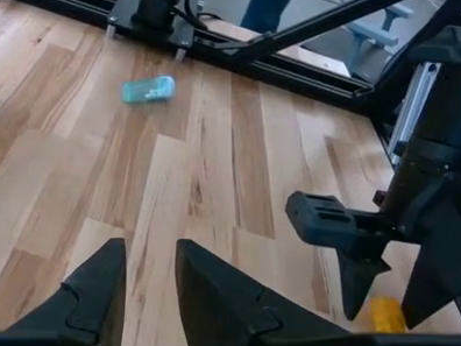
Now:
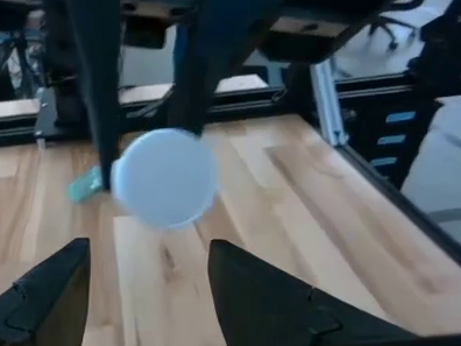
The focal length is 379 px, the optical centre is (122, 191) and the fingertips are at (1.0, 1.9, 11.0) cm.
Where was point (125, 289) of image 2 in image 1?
[147, 202]
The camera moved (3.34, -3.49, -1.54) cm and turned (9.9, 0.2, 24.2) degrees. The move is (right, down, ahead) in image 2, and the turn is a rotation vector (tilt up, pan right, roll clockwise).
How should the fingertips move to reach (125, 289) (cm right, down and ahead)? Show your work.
Same point in image 1: (147, 202)
Lens distortion: small
Corrected for the turn = (147, 202) rotated by (-9.9, -0.2, -24.2) degrees = (162, 255)
Disparity in x = 162 - 125 = 37 px
Pixels from centre = 162 - 122 = 40 px
Depth = (focal length * move right - pixels from centre * move ahead) / disparity = (379 * 3.34 - 40 * (-1.54)) / 37 = (1265.86 - (-61.6)) / 37 = 1327.46 / 37 = 35.9 cm
Right of the camera = (x - centre x) * depth / focal length = (125 - 122) * 35.9 / 379 = 0.3 cm
Down from the camera = (y - centre y) * depth / focal length = (289 - 191) * 35.9 / 379 = 9.3 cm
Offset = (right, down, depth) - fingertips = (0.3, 9.3, 35.9) - (1.0, 1.9, 11.0) = (-0.7, 7.4, 24.9) cm
Between the fingers? no
